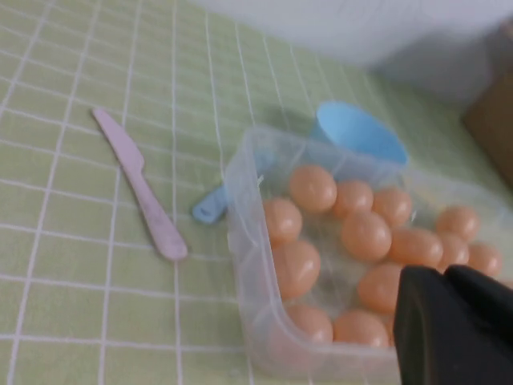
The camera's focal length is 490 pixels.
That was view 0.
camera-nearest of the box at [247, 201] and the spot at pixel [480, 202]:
the box at [247, 201]
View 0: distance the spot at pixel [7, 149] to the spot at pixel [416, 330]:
13.0 in
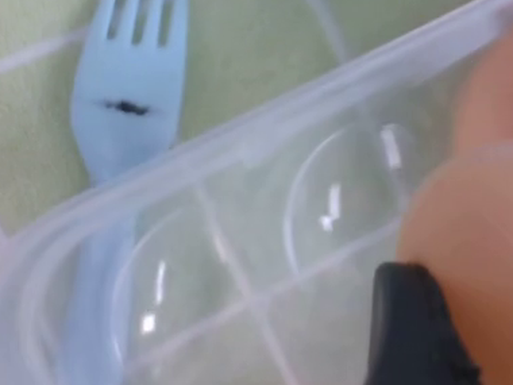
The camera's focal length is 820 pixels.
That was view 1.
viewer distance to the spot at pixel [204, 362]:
7.8 in
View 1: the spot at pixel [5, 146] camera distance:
7.8 in
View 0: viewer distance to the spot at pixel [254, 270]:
12.7 in
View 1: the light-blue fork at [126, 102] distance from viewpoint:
7.7 in
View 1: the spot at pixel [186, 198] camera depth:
7.9 in
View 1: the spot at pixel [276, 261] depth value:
7.9 in
